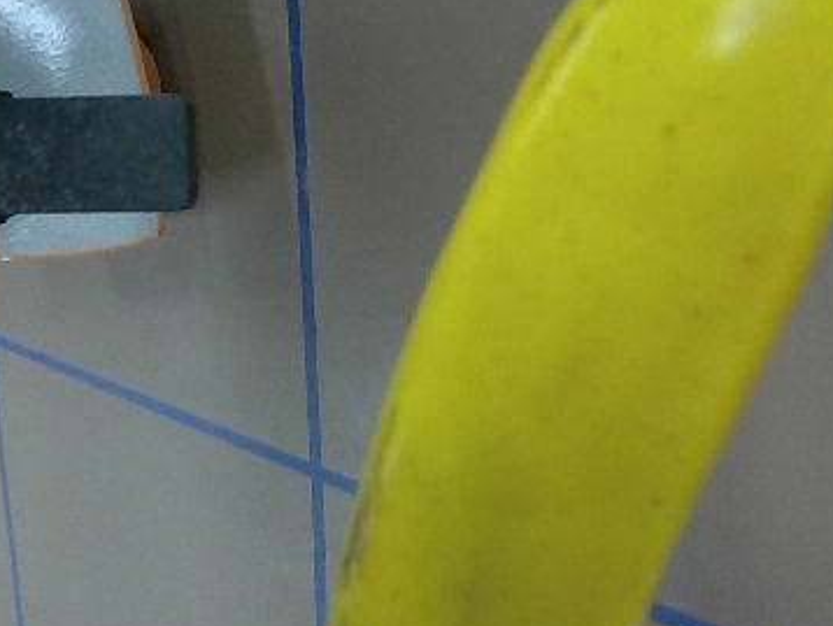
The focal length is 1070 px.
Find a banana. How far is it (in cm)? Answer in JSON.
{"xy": [622, 268], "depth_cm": 10.4}
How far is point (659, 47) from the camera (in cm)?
10.3
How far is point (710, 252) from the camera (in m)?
0.102
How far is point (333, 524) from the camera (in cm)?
65.8
